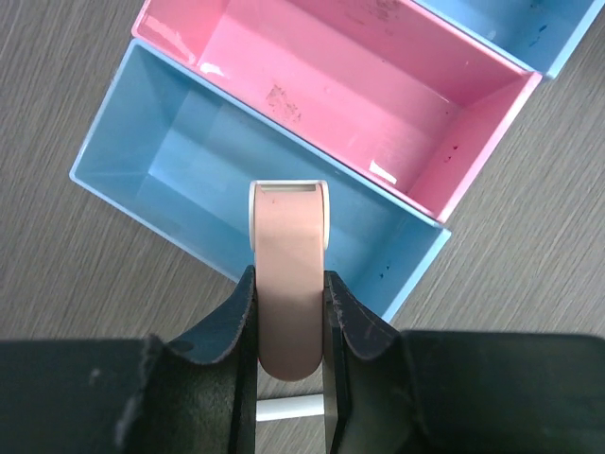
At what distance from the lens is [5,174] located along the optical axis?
0.832 feet

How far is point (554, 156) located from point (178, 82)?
23.7cm

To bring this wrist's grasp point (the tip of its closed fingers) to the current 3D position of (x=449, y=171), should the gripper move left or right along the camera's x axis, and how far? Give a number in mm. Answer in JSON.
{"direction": "right", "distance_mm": 78}

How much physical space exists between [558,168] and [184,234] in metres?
0.231

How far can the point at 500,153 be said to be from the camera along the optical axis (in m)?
0.232

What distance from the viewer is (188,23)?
0.679ft

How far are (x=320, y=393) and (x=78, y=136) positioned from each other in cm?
24.0

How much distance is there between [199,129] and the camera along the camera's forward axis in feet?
0.784

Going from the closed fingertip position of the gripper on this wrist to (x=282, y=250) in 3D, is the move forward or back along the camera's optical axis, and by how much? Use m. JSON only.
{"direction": "back", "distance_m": 0.032}

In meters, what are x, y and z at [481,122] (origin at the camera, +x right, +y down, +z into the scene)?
(0.088, -0.053, 0.183)

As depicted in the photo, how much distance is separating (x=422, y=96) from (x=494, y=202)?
8.2cm

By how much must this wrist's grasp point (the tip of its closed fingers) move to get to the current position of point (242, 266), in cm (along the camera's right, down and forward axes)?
(-3.0, 0.2, 5.4)

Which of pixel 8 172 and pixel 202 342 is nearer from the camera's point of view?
pixel 202 342

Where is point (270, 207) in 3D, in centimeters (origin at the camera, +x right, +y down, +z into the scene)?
(-1.0, -0.7, 11.7)

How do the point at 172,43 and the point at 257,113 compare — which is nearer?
the point at 257,113

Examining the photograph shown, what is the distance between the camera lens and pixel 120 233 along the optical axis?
0.253 m

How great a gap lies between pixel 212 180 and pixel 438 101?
0.151 metres

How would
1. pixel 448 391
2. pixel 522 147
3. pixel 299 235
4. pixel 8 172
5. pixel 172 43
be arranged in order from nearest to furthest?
pixel 448 391 < pixel 299 235 < pixel 172 43 < pixel 522 147 < pixel 8 172

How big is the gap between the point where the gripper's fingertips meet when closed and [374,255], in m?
0.106

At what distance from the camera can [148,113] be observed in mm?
211

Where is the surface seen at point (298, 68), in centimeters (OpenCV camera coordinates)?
(-0.3, -10.0, 23.1)

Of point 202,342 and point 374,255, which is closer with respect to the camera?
point 202,342

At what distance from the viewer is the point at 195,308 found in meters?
0.256

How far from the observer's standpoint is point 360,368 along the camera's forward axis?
61mm

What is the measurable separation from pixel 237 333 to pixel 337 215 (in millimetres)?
166

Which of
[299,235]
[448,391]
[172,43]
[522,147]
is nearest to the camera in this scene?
[448,391]

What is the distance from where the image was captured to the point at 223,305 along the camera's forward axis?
10.2 cm
